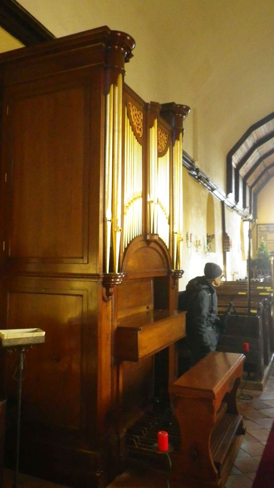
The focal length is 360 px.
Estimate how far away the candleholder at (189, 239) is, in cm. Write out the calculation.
Opposite edges: (189, 231), (189, 248)
True size: about 35.7 cm
Size in pixels = 248 - 231 = 17 px
Depth = focal length * true size / size in pixels = 360 * 35.7 / 17 = 756.0 cm
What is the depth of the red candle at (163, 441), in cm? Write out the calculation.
Opposite edges: (163, 430), (163, 452)
True size: about 12.8 cm
Size in pixels = 452 - 430 = 22 px
Depth = focal length * true size / size in pixels = 360 * 12.8 / 22 = 209.5 cm
